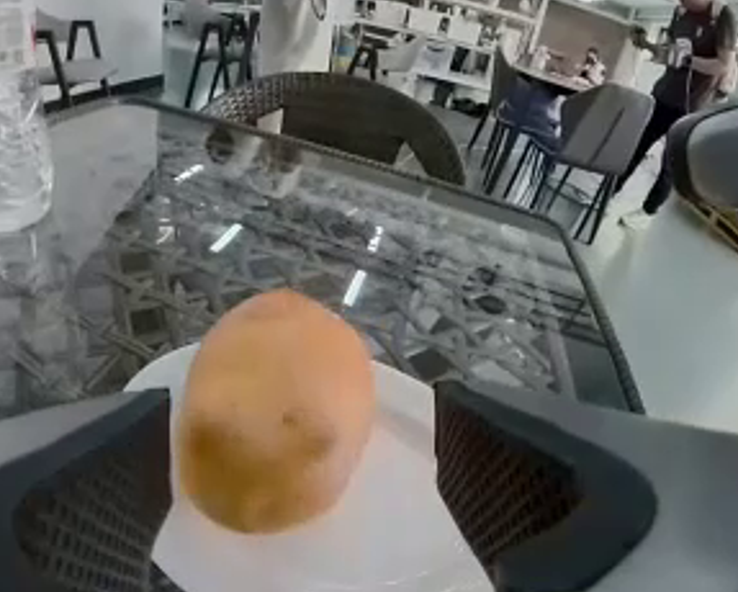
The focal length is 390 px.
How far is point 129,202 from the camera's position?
27.8 cm

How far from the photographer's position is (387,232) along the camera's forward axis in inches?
13.68

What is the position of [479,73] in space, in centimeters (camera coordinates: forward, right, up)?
(384.5, 131.2, 240.2)

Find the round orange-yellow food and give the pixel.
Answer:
(273, 415)

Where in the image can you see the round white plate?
(356, 580)

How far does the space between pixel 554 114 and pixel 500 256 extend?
1937 mm

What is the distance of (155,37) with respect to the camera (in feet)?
7.06

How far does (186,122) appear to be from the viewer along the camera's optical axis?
0.42m

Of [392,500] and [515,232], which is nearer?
[392,500]

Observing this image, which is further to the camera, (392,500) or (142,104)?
(142,104)

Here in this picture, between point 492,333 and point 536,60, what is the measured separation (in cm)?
231.6

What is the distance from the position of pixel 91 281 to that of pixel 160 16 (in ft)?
10.07

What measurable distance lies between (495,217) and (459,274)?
126 mm

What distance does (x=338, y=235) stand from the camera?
1.074 ft

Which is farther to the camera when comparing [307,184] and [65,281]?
[307,184]

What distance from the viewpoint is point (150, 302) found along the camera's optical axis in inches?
8.64

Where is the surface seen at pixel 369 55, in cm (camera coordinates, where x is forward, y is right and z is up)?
(194.3, 3.5, 135.7)

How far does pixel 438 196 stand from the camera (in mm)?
421

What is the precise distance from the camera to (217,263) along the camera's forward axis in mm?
262
